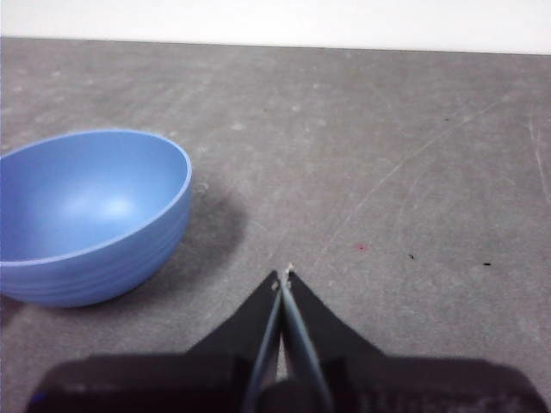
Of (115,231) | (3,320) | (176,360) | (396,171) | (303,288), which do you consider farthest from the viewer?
(396,171)

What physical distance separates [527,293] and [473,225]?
70mm

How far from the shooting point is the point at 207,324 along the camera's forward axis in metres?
0.247

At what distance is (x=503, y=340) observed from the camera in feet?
0.765

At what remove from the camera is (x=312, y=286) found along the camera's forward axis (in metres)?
0.269

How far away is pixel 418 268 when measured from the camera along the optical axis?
0.280 metres

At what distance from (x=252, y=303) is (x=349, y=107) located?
44.2 centimetres

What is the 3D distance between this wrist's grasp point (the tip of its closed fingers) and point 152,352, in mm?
139

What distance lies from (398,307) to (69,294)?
199 mm

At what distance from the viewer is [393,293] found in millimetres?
262

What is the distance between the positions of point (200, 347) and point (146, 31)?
82.3 centimetres

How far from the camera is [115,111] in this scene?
509 mm

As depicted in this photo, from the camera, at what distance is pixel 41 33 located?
809 millimetres

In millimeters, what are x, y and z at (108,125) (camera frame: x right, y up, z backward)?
(-213, 98, -476)

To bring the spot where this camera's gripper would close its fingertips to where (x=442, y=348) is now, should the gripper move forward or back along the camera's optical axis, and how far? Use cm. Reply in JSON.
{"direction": "forward", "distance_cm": 9.6}

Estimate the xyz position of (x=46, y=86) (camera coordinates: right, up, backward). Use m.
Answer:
(-0.353, 0.179, -0.584)

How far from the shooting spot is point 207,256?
29.4 cm

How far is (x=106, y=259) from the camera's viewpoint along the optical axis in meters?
0.213

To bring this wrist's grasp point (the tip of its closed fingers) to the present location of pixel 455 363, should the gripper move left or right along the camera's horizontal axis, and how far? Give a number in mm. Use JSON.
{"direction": "right", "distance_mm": 26}

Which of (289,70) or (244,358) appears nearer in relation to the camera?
(244,358)

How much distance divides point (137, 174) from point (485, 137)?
36.6cm

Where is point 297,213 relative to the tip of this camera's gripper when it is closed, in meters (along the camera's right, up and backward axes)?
(0.013, 0.019, -0.199)

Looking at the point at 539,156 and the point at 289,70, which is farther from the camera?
the point at 289,70

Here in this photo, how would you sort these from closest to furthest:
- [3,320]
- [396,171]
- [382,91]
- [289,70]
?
[3,320], [396,171], [382,91], [289,70]

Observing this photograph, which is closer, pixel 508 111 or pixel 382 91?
pixel 508 111

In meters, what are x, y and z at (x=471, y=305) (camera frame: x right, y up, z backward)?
(0.123, -0.065, -0.254)

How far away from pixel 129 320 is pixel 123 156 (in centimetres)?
13.3
